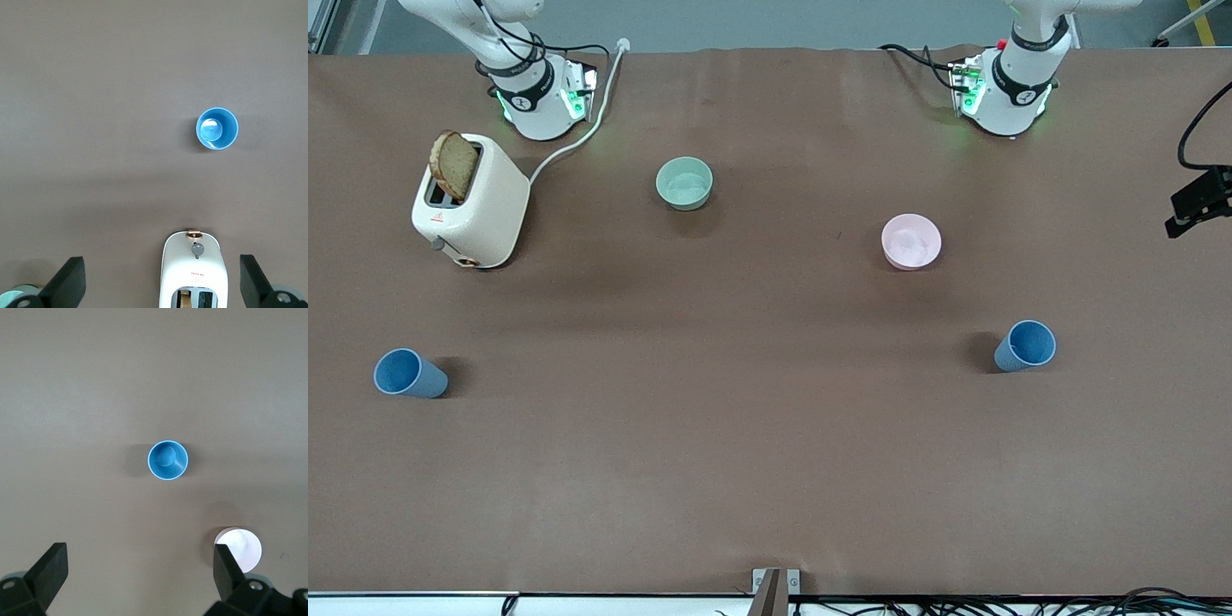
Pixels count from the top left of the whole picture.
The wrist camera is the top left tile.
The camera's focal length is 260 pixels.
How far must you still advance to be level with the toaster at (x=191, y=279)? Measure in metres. 0.307m
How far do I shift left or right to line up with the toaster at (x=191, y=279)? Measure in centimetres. 3.7cm to the right
